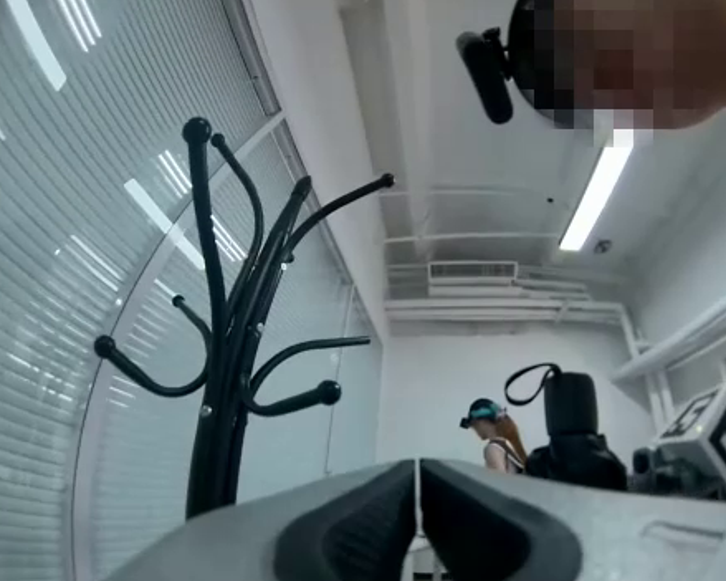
**Question:** What's the straight distance from the point at x=283, y=310 over to the coat rack located at x=219, y=399?
**Answer:** 98 cm

**Question:** What's the depth of the point at x=252, y=328 in this frame?
**Answer:** 30 cm

**Question:** Estimate the camera's range to the coat rack located at x=219, y=399.
**Answer:** 24 cm

**Question:** Let me know whether the point at x=364, y=389 is farther from the camera than 440 cm. Answer yes or no.
**Answer:** No

**Question:** quick q: the point at x=283, y=310 farther from cam than the point at x=313, y=368? Answer yes or no.
**Answer:** No

**Question:** Depth comparison between the point at x=462, y=499 and the point at x=596, y=358: which is farther?
**Answer:** The point at x=596, y=358

**Question:** If I'm looking through this camera, how far away is the point at x=290, y=156?
**Answer:** 126 cm

**Question:** how far the point at x=364, y=389 from the point at x=313, y=368
**Answer:** 95 cm

